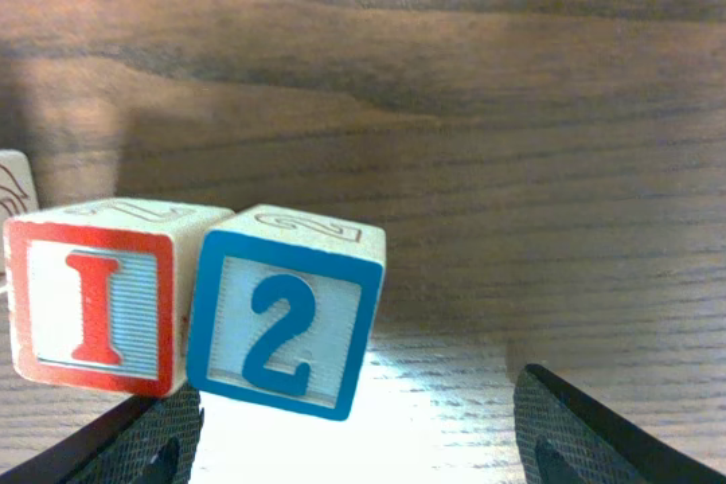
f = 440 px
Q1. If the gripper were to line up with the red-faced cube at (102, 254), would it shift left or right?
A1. left

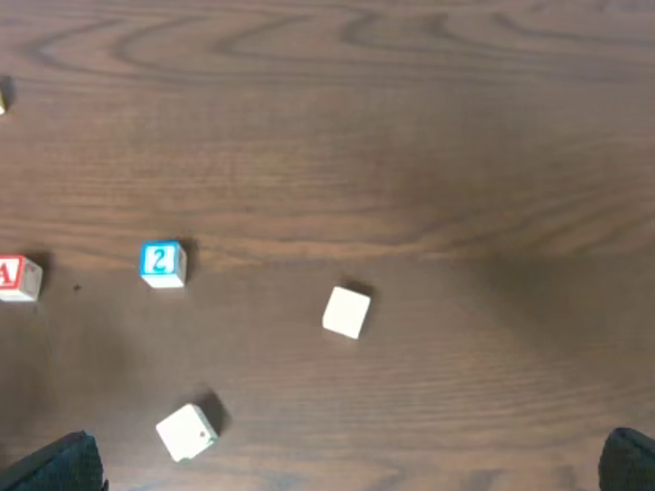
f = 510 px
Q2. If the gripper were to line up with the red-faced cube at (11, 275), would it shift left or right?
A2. left

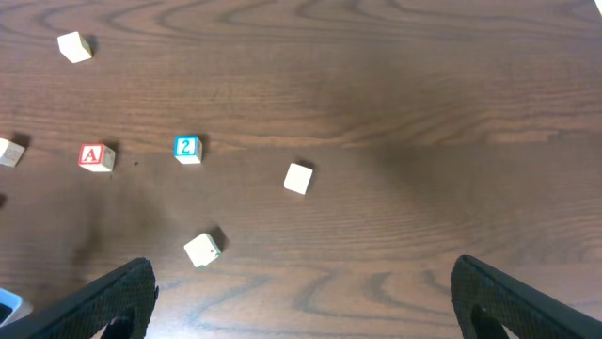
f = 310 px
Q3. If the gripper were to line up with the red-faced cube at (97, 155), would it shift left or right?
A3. left

